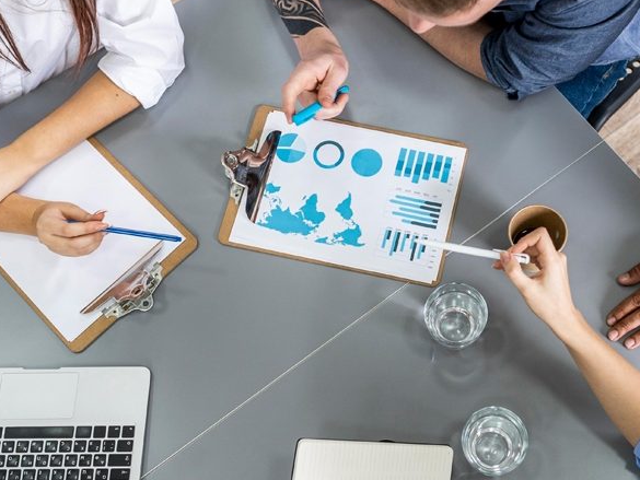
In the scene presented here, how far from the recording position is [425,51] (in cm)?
151

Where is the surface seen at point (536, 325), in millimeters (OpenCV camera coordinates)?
(342, 135, 1330)

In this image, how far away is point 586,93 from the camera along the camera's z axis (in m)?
1.68

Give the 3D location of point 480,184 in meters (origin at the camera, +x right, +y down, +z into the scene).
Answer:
(0.27, -0.09, 1.41)

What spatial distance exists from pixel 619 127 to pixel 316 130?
121cm

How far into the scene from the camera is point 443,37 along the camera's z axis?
147cm

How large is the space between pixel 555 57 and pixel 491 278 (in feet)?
1.24

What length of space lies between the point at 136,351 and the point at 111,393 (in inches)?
2.8

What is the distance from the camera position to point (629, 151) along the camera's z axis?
2.30 m

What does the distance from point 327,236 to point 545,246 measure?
1.18 feet

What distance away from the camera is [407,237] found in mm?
1394

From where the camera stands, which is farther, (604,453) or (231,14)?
(231,14)

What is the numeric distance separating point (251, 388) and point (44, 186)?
1.66ft

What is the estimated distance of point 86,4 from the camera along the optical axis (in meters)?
1.48

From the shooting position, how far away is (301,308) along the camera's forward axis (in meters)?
1.38

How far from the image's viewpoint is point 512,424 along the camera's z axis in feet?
4.19

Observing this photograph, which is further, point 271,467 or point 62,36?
point 62,36

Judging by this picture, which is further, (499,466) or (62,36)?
(62,36)

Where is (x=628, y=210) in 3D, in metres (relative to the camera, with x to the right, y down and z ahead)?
(0.51, -0.05, 1.36)

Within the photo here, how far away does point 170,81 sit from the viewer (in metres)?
1.54

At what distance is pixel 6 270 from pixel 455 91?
2.63 ft
